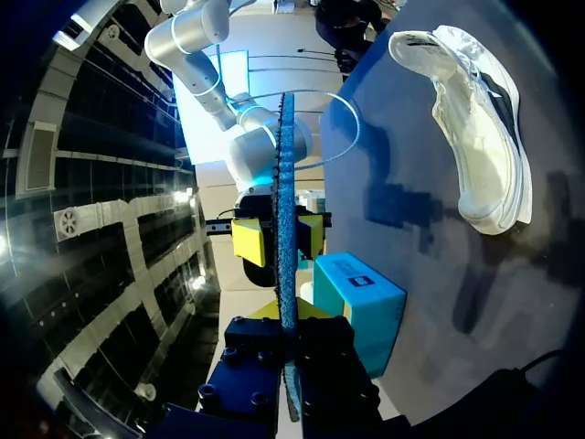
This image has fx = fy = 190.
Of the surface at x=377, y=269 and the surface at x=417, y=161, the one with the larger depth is the surface at x=377, y=269.
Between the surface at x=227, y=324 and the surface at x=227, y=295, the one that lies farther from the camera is the surface at x=227, y=295.
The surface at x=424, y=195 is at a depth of 29.9 cm.
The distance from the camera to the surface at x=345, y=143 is 64.7 cm.
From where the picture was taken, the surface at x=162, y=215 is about 443.3 cm away.
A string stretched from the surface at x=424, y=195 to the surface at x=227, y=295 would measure 292.7 cm.
